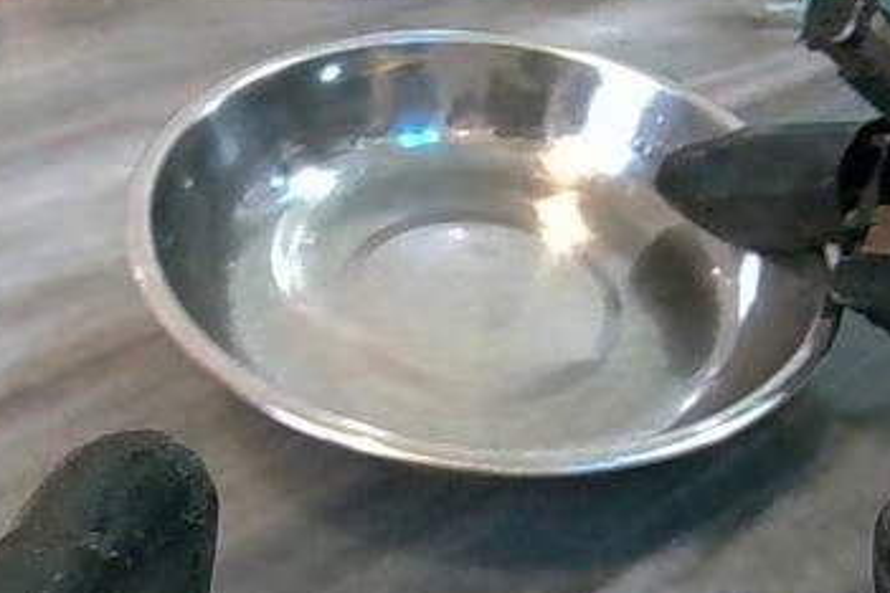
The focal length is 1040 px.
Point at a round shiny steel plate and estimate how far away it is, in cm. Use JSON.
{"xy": [409, 239], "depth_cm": 29.7}
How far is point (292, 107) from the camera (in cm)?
29.0
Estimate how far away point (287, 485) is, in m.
0.241
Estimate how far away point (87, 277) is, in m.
0.307
